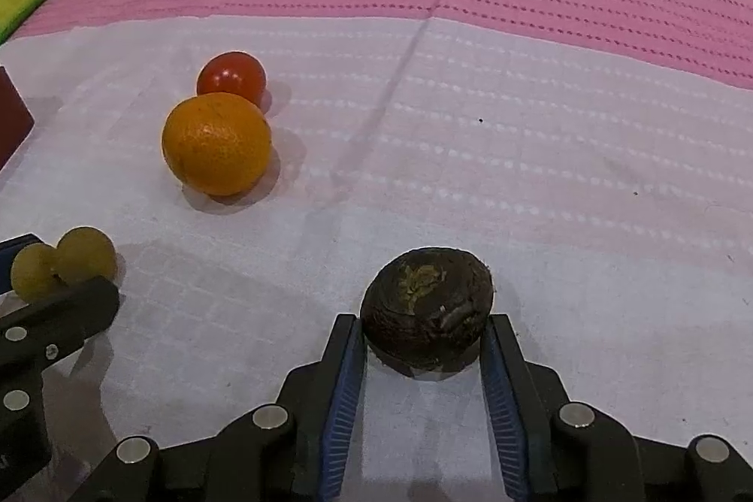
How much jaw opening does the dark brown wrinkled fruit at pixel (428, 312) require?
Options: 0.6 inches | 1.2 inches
1.2 inches
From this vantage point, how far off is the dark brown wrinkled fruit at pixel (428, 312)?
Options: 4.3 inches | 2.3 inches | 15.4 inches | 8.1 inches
4.3 inches
